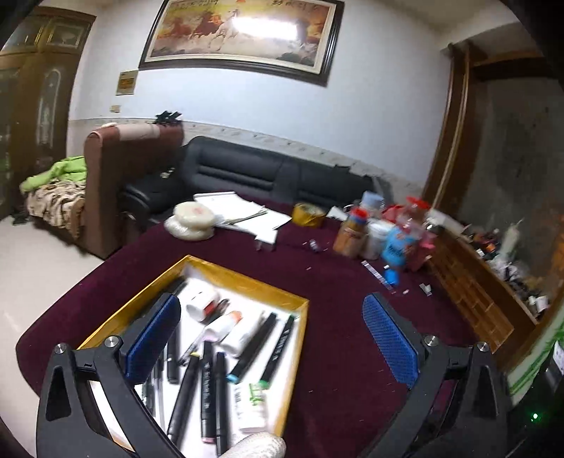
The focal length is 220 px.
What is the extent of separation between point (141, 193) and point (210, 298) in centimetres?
119.8

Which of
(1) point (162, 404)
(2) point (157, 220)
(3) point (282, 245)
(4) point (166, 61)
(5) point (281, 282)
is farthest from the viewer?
(4) point (166, 61)

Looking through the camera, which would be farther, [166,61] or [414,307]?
[166,61]

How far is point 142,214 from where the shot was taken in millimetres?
1210

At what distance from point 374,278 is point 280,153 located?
4.929 ft

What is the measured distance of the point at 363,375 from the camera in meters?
0.27

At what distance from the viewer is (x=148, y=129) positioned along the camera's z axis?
4.186 ft

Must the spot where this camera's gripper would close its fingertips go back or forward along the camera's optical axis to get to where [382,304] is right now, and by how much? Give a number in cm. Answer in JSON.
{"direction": "back", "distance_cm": 3.9}

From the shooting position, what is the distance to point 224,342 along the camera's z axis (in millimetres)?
252

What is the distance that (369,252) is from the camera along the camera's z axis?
61.0cm

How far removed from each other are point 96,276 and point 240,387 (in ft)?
1.02

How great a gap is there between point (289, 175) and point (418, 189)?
50.75 inches

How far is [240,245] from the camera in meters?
0.53

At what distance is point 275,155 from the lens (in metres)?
1.66

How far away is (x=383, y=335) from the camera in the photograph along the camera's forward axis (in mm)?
84

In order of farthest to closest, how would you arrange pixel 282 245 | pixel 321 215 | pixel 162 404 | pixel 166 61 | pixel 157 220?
pixel 166 61
pixel 157 220
pixel 321 215
pixel 282 245
pixel 162 404

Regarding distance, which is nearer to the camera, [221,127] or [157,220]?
[157,220]

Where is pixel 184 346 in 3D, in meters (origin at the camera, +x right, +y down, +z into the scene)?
(-0.117, 0.154, 0.247)

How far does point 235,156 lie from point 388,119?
137.8cm

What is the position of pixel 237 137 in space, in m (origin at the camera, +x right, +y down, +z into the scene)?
(-0.297, -0.835, 1.773)

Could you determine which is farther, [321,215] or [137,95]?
[137,95]

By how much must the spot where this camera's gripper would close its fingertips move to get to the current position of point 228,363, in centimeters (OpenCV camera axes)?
(-5.6, 13.6, 11.2)

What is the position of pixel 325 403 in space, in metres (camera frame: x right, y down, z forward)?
(0.073, 0.229, 0.217)

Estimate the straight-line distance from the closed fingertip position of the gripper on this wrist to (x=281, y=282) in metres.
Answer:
0.32

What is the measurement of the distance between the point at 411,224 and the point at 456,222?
1.09 m

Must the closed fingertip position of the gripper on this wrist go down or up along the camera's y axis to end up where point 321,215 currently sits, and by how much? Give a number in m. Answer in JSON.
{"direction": "up", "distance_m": 0.091}

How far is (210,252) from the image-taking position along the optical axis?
18.53 inches
